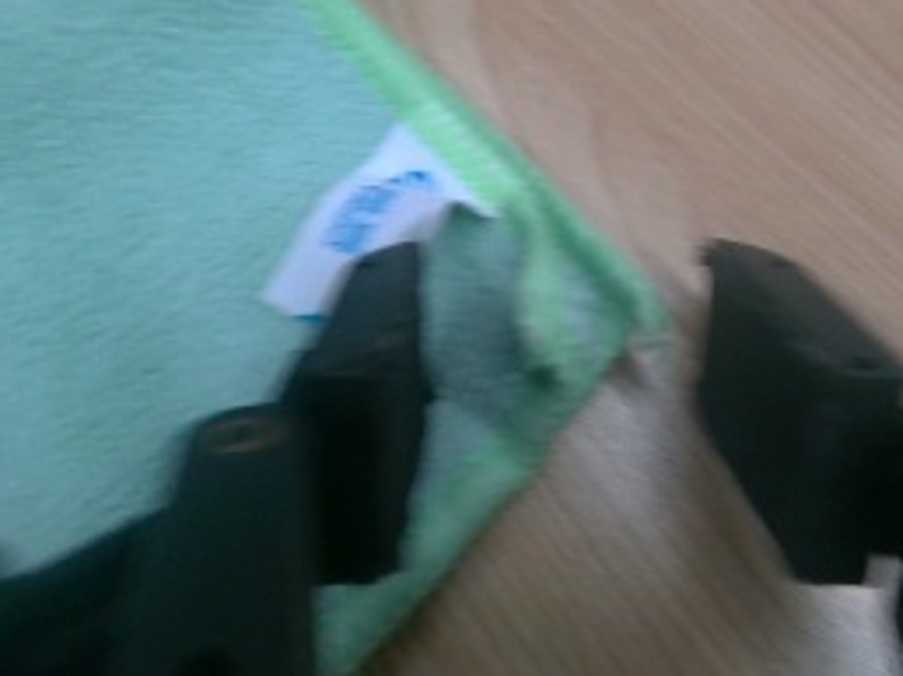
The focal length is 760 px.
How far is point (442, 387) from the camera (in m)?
0.101
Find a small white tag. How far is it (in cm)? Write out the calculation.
Pixel: (383, 208)
Edge pixels: (301, 313), (447, 167)
Size in pixels = sqrt((447 - 301)**2 + (313 - 167)**2) = 206 px
Actual size ~ 2.8 cm
Depth = focal length * actual size / size in pixels = 760 * 2.8 / 206 = 10.3 cm
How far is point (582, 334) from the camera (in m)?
0.114
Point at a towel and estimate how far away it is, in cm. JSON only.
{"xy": [50, 162], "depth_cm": 11.0}
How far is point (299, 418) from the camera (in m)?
0.069
